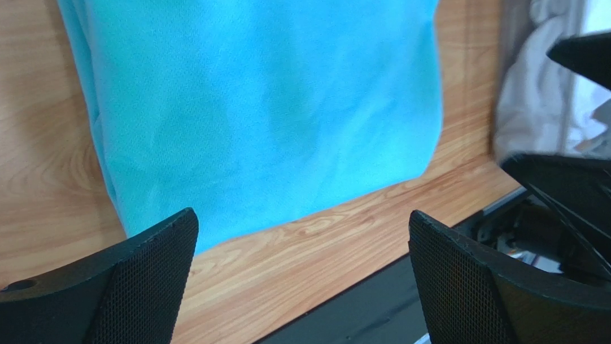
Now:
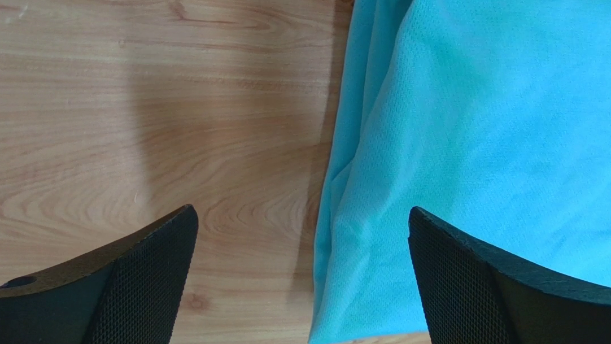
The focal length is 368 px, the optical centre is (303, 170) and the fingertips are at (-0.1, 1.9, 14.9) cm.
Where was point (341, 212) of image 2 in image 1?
[107, 149]
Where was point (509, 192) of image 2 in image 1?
[258, 93]
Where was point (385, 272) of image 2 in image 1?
[180, 194]
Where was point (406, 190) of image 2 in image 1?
[166, 113]
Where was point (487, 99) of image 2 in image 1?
[203, 16]
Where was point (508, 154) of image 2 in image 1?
[245, 60]
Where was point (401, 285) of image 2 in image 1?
[200, 201]
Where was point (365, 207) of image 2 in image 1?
[129, 138]
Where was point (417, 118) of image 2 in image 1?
[140, 44]
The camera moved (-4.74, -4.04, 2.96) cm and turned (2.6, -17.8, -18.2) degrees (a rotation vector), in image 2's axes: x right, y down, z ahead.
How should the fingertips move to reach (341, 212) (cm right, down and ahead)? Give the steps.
Same point in image 1: (107, 149)
Lens distortion: small
Without the rotation = (107, 149) rotated by (-2.6, 17.8, 18.2) degrees = (247, 130)
Parallax in x = 247 - 341 = -94 px
Pixels from centre = 247 - 303 = -56 px
Depth = (focal length × move right - pixels from centre × move ahead) / parallax = (368 × (-4.74) - (-56) × 2.96) / (-94) = (-1744.32 - (-165.76)) / (-94) = -1578.56 / (-94) = 16.8 cm
Right of the camera = (x - centre x) × depth / focal length = (341 - 303) × 16.8 / 368 = 1.7 cm
Down from the camera = (y - centre y) × depth / focal length = (212 - 170) × 16.8 / 368 = 1.9 cm
From the fingertips = (right, down, depth) - fingertips = (1.7, 1.9, 16.8) - (-0.1, 1.9, 14.9) = (1.8, 0.0, 1.9) cm
Would the fingertips close on that exact spot? maybe
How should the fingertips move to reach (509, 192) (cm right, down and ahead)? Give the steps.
Same point in image 1: (258, 93)
Lens distortion: small
Without the rotation = (258, 93) rotated by (-2.6, 17.8, 18.2) degrees = (396, 117)
Parallax in x = 396 - 509 = -113 px
Pixels from centre = 396 - 303 = 93 px
Depth = (focal length × move right - pixels from centre × move ahead) / parallax = (368 × (-4.74) - 93 × 2.96) / (-113) = (-1744.32 - 275.28) / (-113) = -2019.6 / (-113) = 17.9 cm
Right of the camera = (x - centre x) × depth / focal length = (509 - 303) × 17.9 / 368 = 10.0 cm
Down from the camera = (y - centre y) × depth / focal length = (192 - 170) × 17.9 / 368 = 1.1 cm
From the fingertips = (right, down, depth) - fingertips = (10.0, 1.1, 17.9) - (-0.1, 1.9, 14.9) = (10.1, -0.8, 3.0) cm
Would the fingertips close on that exact spot? no
